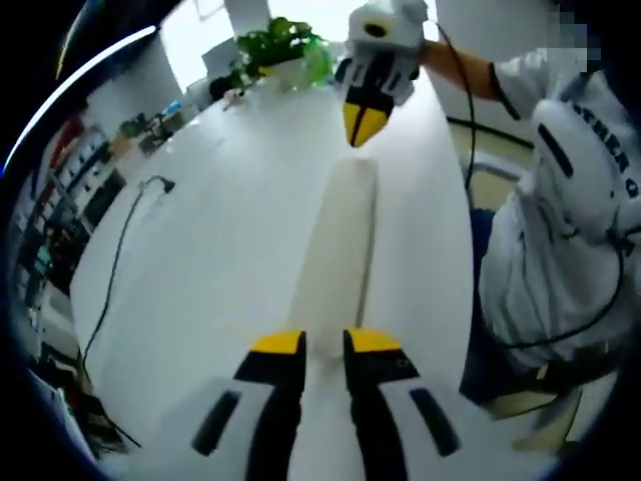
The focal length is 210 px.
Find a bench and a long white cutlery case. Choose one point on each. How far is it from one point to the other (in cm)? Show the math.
Bench: at (220, 281), depth ≈ 22.5 cm
Long white cutlery case: at (341, 251), depth ≈ 22.0 cm
Gap in the image plane ≈ 14.7 cm
Depth gap = 22.5 − 22.0 = 0.5 cm
Straight-line distance = √(gap in the image plane² + depth gap²) = √(14.7² + 0.5²) = 14.7 cm
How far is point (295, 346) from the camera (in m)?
0.09
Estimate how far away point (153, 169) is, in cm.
54.8
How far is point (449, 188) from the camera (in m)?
0.25
